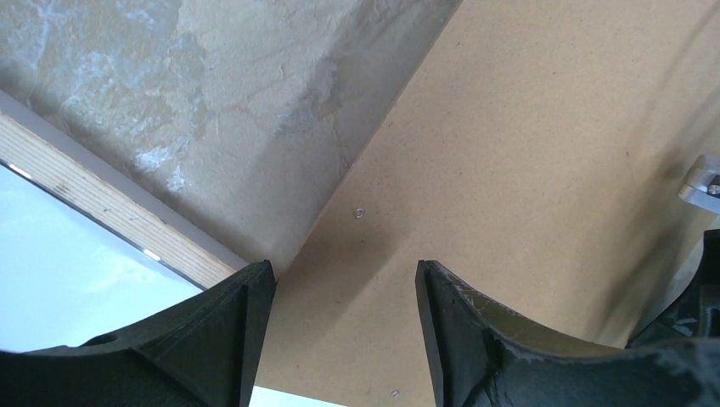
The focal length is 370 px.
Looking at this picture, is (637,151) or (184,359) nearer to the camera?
(184,359)

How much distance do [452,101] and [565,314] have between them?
0.576 ft

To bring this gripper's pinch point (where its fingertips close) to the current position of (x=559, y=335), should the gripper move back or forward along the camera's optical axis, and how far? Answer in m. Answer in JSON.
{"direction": "back", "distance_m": 0.071}

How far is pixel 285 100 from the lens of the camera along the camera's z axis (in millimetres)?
180

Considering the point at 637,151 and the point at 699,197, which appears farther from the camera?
the point at 637,151

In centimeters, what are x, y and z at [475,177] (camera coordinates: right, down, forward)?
(5.8, -1.5, 19.2)

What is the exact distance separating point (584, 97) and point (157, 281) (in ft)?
0.837

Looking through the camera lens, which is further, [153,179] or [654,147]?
[654,147]

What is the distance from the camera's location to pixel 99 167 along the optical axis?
15.5 centimetres

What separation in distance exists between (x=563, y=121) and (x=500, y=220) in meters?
0.068

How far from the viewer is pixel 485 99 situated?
185mm

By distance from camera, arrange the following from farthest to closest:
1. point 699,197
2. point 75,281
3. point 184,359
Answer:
point 699,197, point 75,281, point 184,359

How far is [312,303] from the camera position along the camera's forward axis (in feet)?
0.530

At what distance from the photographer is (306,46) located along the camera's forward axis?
17.6 cm

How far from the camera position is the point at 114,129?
161mm

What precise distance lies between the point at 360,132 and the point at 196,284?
0.115 meters

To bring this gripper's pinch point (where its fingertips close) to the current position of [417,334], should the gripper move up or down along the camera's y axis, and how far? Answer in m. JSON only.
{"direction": "down", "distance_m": 0.042}

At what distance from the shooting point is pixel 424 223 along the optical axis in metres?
0.182

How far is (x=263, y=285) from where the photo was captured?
13.2 centimetres

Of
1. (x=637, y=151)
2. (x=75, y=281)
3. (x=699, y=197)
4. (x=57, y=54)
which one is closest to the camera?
(x=57, y=54)

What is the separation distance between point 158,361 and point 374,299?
0.393ft

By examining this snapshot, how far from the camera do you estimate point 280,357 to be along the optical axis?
15.9cm

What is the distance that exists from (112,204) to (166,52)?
7.0 cm

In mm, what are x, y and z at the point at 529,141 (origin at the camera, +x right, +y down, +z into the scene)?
(91, -37, 202)

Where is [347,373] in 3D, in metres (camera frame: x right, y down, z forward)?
(-0.009, 0.081, 0.176)

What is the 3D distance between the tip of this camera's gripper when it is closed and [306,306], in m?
0.029

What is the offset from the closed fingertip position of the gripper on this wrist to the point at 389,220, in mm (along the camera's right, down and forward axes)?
(19, -19, 24)
